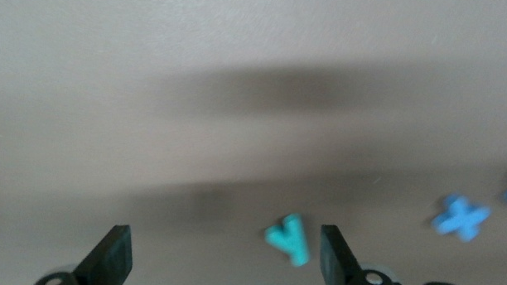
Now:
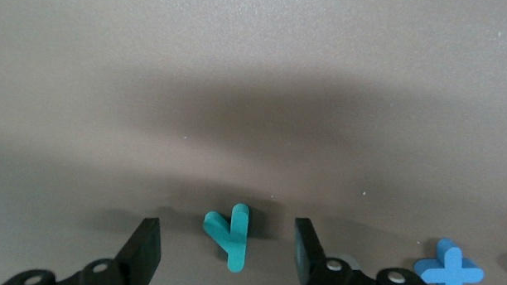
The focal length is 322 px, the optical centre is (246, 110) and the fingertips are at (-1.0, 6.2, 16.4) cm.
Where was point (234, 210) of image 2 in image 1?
[287, 221]
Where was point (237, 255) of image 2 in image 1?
[299, 252]
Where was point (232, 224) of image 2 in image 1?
[288, 231]
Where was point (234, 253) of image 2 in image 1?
[296, 252]
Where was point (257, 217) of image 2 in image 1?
[307, 219]
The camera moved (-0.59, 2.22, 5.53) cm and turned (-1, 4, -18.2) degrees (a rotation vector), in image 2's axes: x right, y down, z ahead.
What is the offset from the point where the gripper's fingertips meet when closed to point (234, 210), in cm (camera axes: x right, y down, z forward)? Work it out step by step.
In image 1: (287, 221)
Lens distortion: small
With the camera's turn undone = (287, 221) rotated by (1, -4, 18.2) degrees = (229, 218)
Shift in y = 218 − 210 = 8 px, too small to triangulate
Depth ≈ 16.0 cm
Right of the camera = (x − centre x) × depth ÷ focal length = (234 − 246) × 16.0 ÷ 322 = -0.6 cm
Down from the camera = (y − centre y) × depth ÷ focal length = (210 − 110) × 16.0 ÷ 322 = 5.0 cm
Offset = (right, down, depth) − fingertips = (-0.6, 5.0, 16.0) − (-1.0, 6.2, 16.4) = (0.4, -1.2, -0.4) cm
Would closing now pinch that exact spot? maybe
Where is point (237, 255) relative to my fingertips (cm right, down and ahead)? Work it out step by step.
In image 1: (299, 252)
Lens distortion: small
With the camera's turn undone = (299, 252) rotated by (1, -4, 18.2) degrees = (231, 251)
Shift in x = 231 − 237 = -6 px, too small to triangulate
Depth ≈ 16.2 cm
Right of the camera = (x − centre x) × depth ÷ focal length = (237 − 246) × 16.2 ÷ 322 = -0.5 cm
Down from the camera = (y − centre y) × depth ÷ focal length = (255 − 110) × 16.2 ÷ 322 = 7.3 cm
Offset = (right, down, depth) − fingertips = (-0.5, 7.3, 16.2) − (-1.0, 6.2, 16.4) = (0.5, 1.1, -0.2) cm
Would closing now pinch that exact spot? maybe
